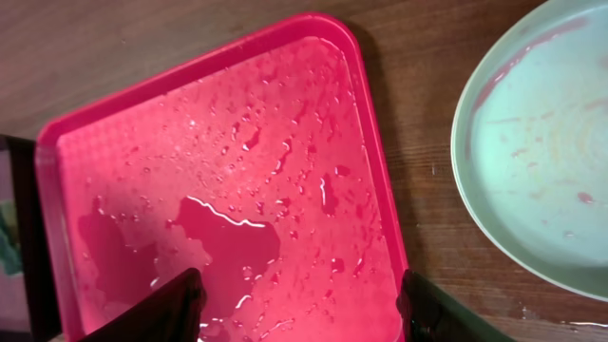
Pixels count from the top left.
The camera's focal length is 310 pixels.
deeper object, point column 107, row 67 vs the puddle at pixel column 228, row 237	point column 107, row 67
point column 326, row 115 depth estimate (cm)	26.1
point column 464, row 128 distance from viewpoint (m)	0.214
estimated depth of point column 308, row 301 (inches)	10.7
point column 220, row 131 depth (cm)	29.7
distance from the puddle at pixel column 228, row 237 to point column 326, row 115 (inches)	5.8
